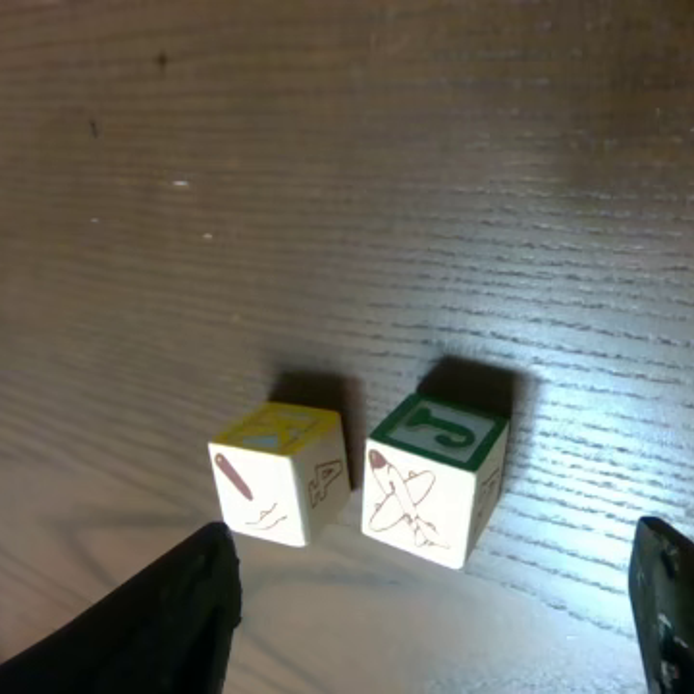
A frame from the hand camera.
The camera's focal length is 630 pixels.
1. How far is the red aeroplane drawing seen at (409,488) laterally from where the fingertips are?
left: 0.003 metres
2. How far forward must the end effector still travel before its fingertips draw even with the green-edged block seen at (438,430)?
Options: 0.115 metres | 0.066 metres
0.066 metres
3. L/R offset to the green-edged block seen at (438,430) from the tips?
right: 0.004 metres
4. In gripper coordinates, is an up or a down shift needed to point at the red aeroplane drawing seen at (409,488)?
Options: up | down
down
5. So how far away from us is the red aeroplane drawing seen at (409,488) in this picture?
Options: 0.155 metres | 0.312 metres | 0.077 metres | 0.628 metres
0.155 metres
